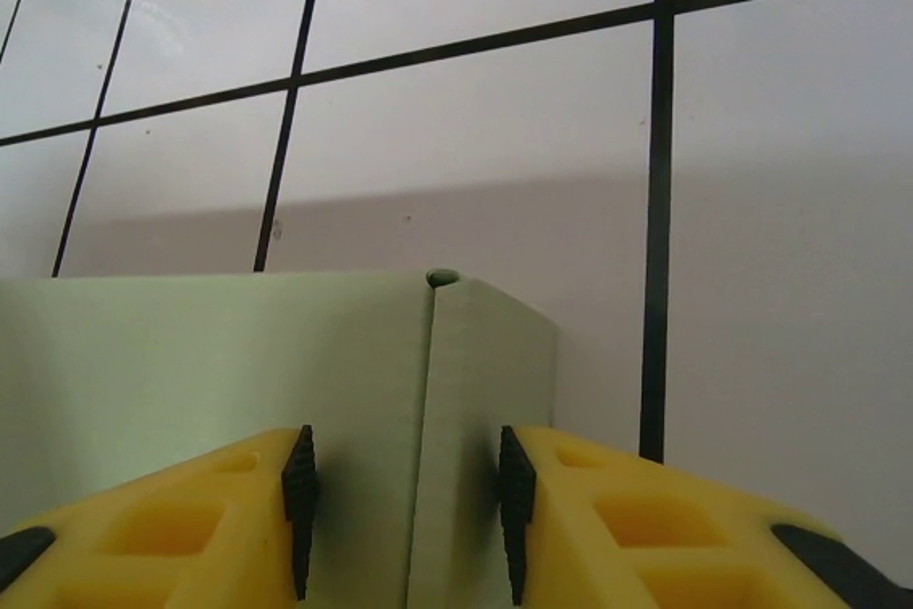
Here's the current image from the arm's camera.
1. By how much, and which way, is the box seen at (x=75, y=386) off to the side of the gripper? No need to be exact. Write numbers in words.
left seven centimetres
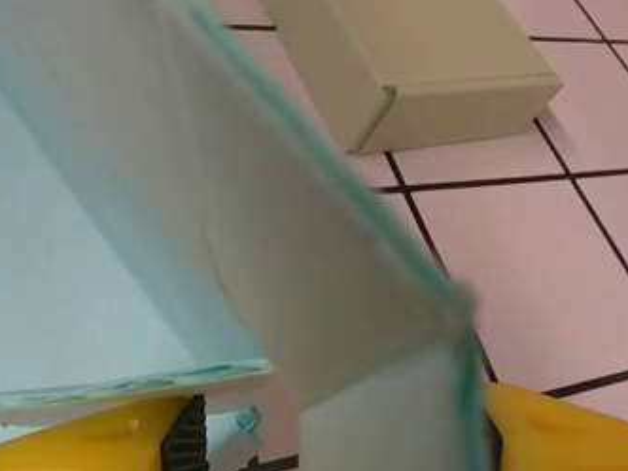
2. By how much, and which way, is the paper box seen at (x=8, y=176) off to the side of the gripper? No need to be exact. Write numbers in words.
left nine centimetres
